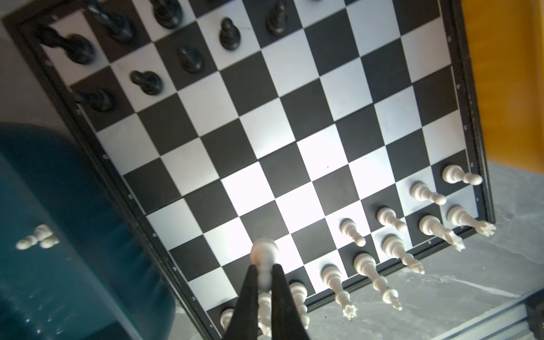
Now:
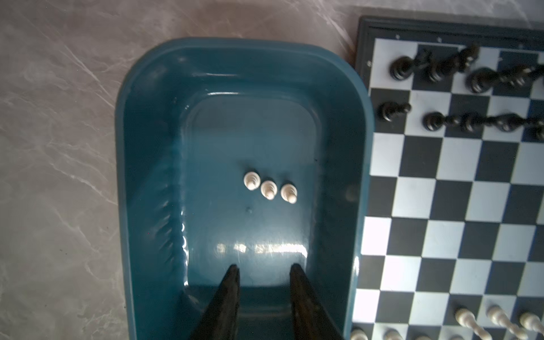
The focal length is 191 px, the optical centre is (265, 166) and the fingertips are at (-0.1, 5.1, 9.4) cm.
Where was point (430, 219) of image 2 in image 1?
[221, 177]
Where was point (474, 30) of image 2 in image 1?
out of view
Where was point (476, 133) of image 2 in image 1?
[208, 68]
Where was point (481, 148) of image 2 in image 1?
[223, 79]
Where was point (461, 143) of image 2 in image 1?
[200, 86]
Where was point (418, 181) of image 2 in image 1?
[183, 148]
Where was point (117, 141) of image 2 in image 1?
out of view
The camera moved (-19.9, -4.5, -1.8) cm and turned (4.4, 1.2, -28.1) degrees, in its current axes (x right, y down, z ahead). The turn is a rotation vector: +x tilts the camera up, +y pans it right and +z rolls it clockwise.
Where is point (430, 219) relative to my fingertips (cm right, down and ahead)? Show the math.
Same point in image 1: (221, 177)
Lens distortion: small
Corrected for the turn = (221, 177) rotated by (-4.4, -1.2, 28.1) degrees = (213, 168)
Disparity in x = 213 - 430 = -217 px
Pixels from centre = 213 - 265 = -52 px
Depth = (focal length * move right - pixels from centre * move ahead) / disparity = (191 * (-19.9) - (-52) * (-1.8)) / (-217) = (-3800.9 - 93.6) / (-217) = -3894.5 / (-217) = 17.9 cm
Right of the camera: about 15.6 cm
Down from the camera: about 4.6 cm
Offset = (right, down, depth) - fingertips = (15.6, 4.6, 17.9) - (-0.1, 5.1, 9.4) = (15.7, -0.5, 8.5) cm
Between the fingers? no
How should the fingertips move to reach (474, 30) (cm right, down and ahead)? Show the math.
Same point in image 1: out of view, so can't triangulate
Depth: about 15.8 cm
Right of the camera: about 17.3 cm
Down from the camera: about -10.6 cm
Offset = (right, down, depth) - fingertips = (17.3, -10.6, 15.8) - (-0.1, 5.1, 9.4) = (17.4, -15.7, 6.4) cm
Between the fingers? no
